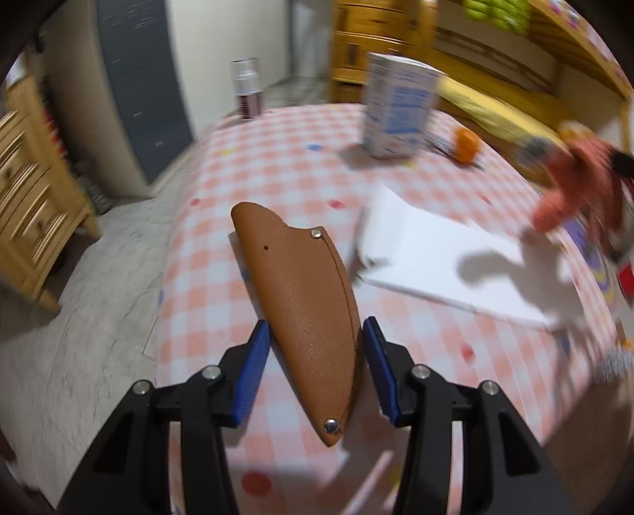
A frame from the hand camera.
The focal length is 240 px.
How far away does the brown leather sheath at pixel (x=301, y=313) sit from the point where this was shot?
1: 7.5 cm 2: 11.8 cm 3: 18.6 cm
2
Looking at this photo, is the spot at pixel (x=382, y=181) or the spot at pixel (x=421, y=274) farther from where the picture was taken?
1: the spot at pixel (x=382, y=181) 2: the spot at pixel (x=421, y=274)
1
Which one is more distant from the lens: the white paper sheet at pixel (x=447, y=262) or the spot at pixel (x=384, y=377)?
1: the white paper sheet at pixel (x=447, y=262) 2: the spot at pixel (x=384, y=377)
1
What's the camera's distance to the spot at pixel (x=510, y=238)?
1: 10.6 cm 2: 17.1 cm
2
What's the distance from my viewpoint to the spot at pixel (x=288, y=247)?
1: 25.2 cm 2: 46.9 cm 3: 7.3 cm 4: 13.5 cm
4
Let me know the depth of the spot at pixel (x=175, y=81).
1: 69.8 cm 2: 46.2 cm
1
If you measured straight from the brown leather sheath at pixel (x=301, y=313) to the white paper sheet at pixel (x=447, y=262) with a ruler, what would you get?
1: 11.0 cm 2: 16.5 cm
1
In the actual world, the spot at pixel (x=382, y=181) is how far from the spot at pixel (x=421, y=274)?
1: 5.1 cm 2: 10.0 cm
2
